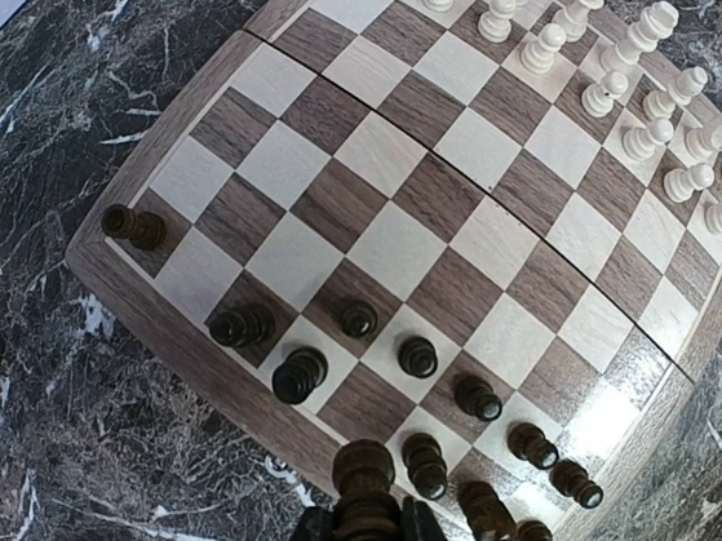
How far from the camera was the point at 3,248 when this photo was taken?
21.0 cm

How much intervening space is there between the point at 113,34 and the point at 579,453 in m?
0.346

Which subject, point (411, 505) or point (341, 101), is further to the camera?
point (341, 101)

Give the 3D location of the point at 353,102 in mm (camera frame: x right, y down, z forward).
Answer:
(-3, -74, 187)

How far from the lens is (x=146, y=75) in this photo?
0.217 meters

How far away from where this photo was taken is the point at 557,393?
0.175m

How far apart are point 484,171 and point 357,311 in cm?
8.4

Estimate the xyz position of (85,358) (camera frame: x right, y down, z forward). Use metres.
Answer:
(-0.148, 0.046, 0.204)

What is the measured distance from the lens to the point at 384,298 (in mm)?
180

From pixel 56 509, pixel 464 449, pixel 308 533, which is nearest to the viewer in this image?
pixel 308 533

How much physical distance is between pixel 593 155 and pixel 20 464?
36.3 centimetres

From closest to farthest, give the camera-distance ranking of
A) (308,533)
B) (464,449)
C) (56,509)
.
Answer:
(308,533) → (464,449) → (56,509)

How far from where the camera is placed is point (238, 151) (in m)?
0.186

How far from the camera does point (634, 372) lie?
6.89 inches

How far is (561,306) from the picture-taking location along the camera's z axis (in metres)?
0.178

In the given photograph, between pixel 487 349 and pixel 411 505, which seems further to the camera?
pixel 487 349

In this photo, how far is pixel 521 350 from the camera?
0.581 ft

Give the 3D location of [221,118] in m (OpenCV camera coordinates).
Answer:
(-0.063, -0.070, 0.187)

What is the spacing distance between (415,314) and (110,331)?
15.6cm

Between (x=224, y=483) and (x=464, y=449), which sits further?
(x=224, y=483)

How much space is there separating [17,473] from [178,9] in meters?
0.303

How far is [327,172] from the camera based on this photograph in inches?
7.26

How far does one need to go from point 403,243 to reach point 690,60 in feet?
0.795
